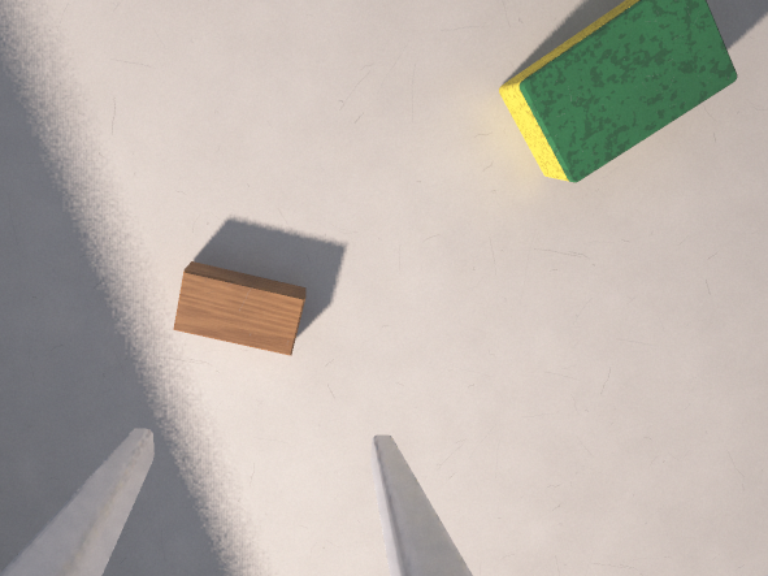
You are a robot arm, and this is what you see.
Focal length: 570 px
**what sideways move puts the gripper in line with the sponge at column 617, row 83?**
Should be 17 centimeters right.

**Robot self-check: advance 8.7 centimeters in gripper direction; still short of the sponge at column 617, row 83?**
Yes.

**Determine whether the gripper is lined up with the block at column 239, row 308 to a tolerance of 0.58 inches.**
No.

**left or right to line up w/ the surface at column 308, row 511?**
Right for the surface at column 308, row 511.

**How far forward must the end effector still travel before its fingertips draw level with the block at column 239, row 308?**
Roughly 16 centimeters ahead of the tips.

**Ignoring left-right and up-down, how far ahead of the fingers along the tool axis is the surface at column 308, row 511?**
Roughly 18 centimeters.

